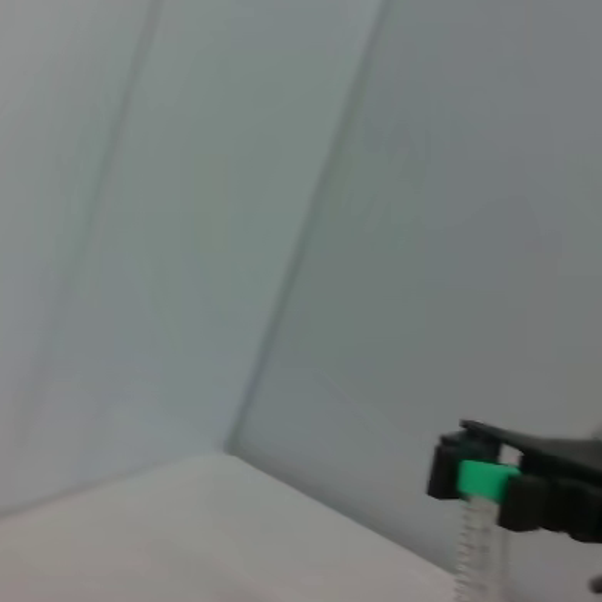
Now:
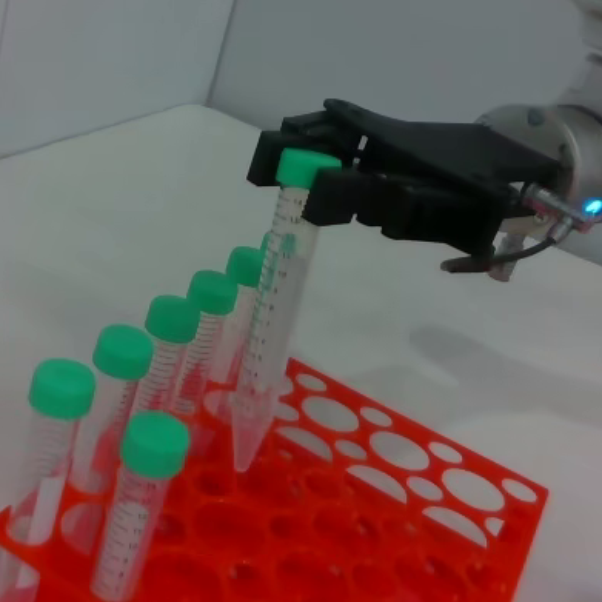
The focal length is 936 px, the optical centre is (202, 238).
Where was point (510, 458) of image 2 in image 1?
out of view
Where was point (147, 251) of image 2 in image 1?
out of view
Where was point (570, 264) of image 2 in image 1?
out of view
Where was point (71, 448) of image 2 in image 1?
out of view
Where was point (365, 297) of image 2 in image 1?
out of view
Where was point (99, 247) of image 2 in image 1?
out of view
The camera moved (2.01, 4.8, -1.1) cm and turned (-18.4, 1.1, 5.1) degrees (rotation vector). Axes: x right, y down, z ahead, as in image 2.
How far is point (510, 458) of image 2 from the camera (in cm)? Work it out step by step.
In image 1: out of view, so can't triangulate
Depth ≈ 55.5 cm
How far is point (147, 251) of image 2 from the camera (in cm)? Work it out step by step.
In image 1: out of view, so can't triangulate
Depth ≈ 66.9 cm
